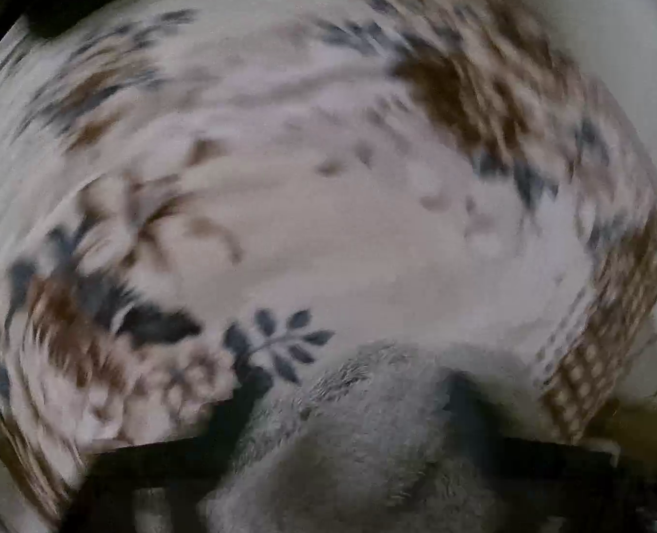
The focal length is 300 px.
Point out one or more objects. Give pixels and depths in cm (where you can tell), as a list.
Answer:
- grey fluffy pants (349, 453)
- floral blanket (349, 216): 18.7 cm

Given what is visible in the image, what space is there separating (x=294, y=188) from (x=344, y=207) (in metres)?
0.034

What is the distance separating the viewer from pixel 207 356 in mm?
169

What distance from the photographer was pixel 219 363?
169 mm

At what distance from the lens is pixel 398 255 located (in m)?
0.189

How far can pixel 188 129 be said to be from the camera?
0.617 ft

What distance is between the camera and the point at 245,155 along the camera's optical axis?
0.616 feet

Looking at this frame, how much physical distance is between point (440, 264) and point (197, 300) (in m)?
0.160

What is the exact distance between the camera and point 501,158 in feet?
0.725

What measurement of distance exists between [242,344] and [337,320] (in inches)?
2.38

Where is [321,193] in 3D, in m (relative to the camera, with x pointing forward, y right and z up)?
(0.188, -0.005, 0.047)

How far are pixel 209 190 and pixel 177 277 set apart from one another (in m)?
0.060

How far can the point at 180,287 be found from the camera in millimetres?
173

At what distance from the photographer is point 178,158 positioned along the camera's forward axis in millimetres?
184

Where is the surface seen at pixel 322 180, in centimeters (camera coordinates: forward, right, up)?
(19.0, -0.4, 5.6)
